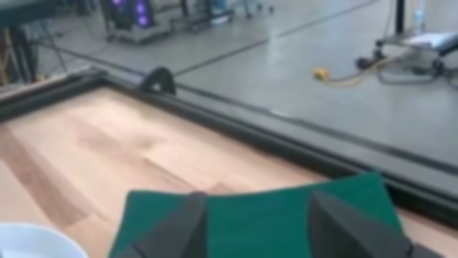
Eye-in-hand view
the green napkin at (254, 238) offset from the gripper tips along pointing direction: 0.18m
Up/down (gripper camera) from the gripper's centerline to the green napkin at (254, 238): down
